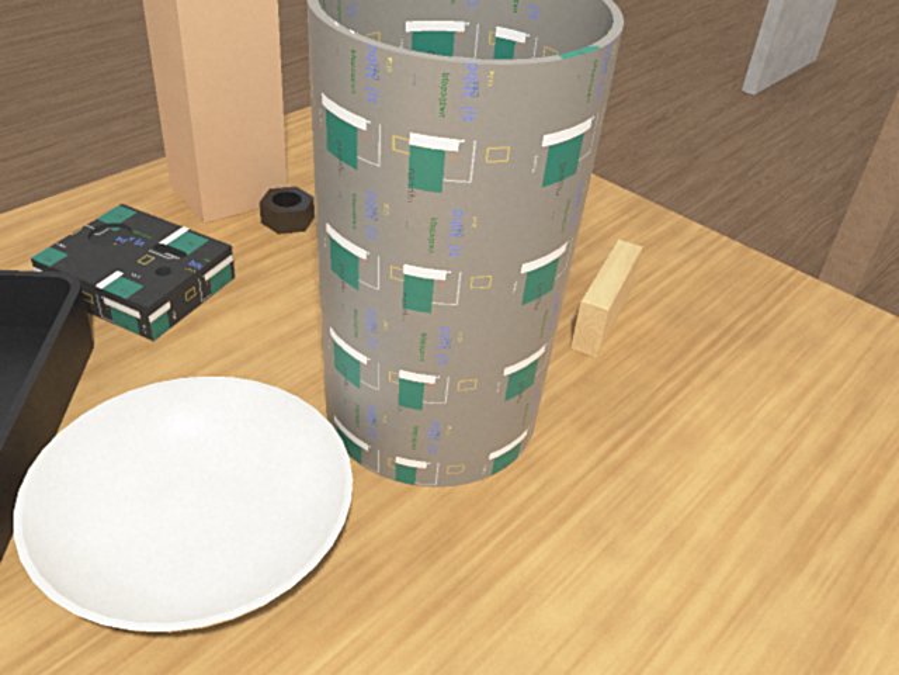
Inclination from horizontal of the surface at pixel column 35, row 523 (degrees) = 55
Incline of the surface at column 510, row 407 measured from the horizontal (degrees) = 89
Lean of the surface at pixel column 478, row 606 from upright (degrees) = 90
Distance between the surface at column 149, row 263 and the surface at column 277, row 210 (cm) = 10
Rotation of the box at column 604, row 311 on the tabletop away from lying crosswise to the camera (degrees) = 65
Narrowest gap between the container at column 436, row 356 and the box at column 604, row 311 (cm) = 4
